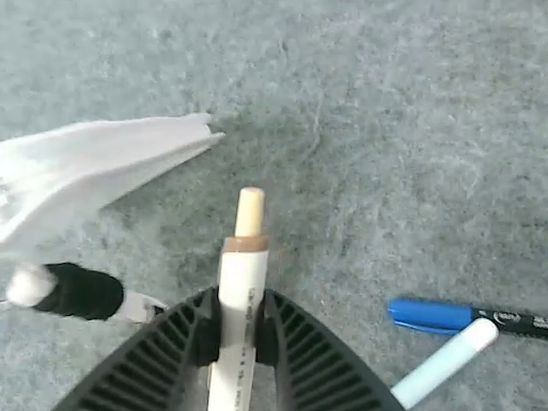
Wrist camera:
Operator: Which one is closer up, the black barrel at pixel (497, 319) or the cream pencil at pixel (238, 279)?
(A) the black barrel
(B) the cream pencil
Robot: B
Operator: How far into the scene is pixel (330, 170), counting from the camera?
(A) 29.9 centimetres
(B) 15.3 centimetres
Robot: A
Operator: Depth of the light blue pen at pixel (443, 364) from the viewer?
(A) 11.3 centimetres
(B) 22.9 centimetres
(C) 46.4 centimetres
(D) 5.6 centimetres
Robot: B
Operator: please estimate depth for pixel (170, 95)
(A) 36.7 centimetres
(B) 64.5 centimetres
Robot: A
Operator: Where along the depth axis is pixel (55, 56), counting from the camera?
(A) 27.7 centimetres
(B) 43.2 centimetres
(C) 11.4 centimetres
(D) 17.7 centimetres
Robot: B
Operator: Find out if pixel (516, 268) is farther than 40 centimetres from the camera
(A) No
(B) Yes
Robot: A
